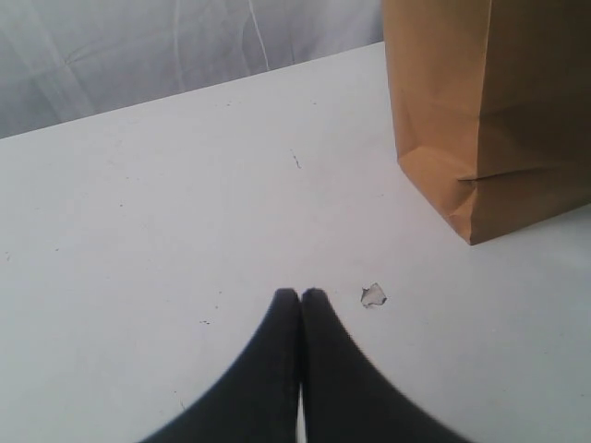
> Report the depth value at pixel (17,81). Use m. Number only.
0.737
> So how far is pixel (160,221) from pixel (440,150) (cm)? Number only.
30.6
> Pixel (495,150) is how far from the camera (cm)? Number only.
33.4
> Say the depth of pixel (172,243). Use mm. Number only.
477
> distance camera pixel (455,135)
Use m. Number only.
0.349
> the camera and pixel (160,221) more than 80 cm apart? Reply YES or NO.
NO
